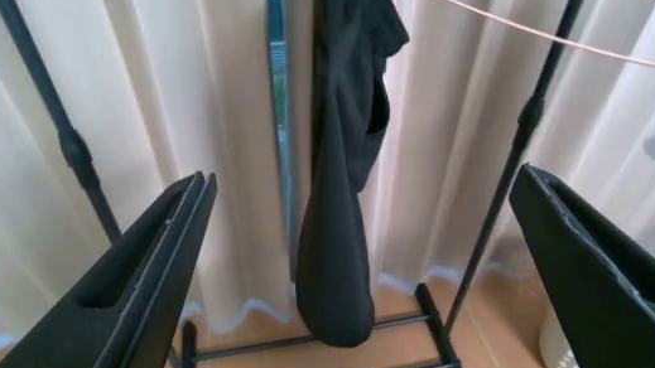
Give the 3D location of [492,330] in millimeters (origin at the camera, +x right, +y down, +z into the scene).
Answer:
(527, 471, 1290)

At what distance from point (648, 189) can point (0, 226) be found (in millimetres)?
1815

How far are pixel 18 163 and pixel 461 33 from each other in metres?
0.968

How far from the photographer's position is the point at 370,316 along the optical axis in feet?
2.075

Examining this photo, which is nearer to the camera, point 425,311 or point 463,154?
point 463,154

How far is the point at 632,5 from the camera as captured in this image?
33.79 inches

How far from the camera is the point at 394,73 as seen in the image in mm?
877

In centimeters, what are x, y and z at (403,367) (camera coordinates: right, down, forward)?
(22.5, 54.9, 120.5)

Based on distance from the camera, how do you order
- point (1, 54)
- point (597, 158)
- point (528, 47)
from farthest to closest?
point (597, 158) > point (528, 47) > point (1, 54)

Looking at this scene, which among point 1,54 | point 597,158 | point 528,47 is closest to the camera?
point 1,54

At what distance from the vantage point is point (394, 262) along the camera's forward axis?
136.6cm

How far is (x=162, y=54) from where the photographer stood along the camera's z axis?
77.7cm

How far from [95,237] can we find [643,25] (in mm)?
1363

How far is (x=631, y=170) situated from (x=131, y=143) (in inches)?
53.29

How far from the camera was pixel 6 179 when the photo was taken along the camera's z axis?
0.904 metres

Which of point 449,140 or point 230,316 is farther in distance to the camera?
point 230,316

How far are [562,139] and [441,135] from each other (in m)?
0.359

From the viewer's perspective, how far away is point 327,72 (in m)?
0.432

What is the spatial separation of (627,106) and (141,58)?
1123 millimetres

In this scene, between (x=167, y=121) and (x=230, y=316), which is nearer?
(x=167, y=121)

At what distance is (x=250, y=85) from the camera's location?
0.826 meters

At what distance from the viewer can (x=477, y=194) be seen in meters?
1.214

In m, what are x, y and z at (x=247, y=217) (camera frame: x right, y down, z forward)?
(-0.208, 0.089, 1.078)
